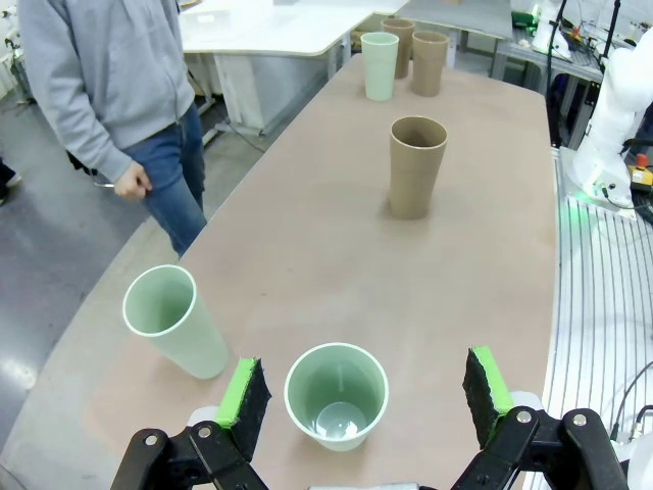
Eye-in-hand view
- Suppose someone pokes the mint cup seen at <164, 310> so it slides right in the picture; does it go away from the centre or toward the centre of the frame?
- Toward the centre
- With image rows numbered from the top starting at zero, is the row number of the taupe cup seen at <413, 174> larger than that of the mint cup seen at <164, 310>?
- No
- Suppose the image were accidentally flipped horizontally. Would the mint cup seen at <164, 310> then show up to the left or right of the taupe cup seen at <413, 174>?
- Right
